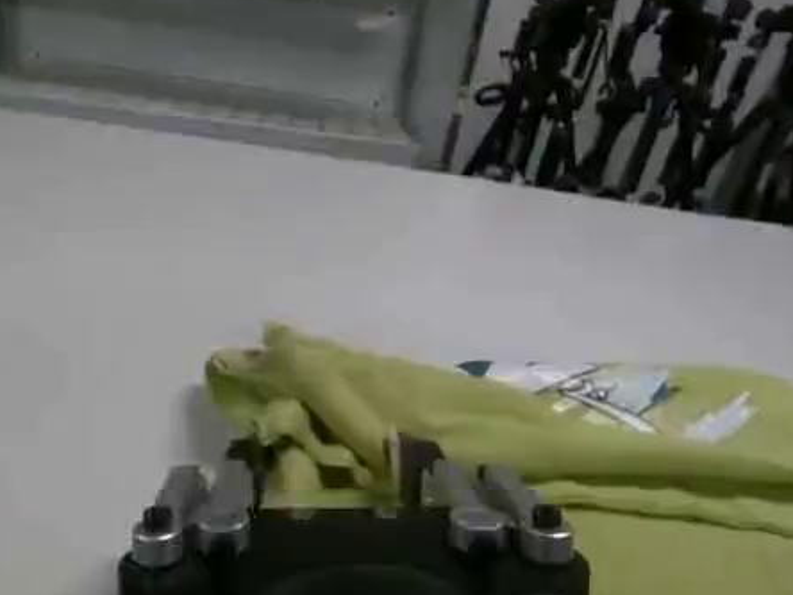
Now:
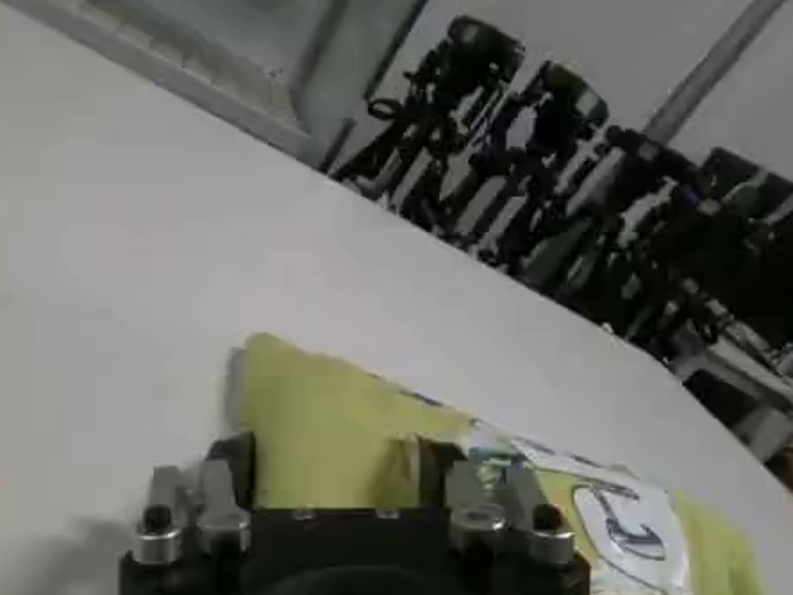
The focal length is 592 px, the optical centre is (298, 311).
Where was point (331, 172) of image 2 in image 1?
[455, 170]
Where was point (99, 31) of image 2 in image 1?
[217, 124]
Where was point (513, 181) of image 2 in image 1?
[655, 113]
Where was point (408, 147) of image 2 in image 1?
[525, 121]
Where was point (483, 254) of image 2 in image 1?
[647, 200]
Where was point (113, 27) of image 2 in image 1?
[228, 116]
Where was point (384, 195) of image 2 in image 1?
[516, 174]
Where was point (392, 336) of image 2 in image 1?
[522, 288]
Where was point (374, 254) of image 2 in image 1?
[496, 225]
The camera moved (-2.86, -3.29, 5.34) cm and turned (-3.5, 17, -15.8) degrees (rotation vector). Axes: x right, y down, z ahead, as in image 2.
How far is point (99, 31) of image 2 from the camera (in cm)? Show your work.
Match in image 1: (217, 124)
Lens distortion: small
Without the rotation = (217, 124) rotated by (3.5, -17, 15.8) degrees = (90, 25)
Parallax in x = 90 − 99 = -9 px, too small to triangulate
Estimated depth ≈ 92.1 cm
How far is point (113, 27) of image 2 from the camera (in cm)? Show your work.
Match in image 1: (228, 116)
Lens distortion: small
Without the rotation = (228, 116) rotated by (3.5, -17, 15.8) degrees = (105, 21)
Parallax in x = 105 − 113 = -8 px, too small to triangulate
Estimated depth ≈ 95.4 cm
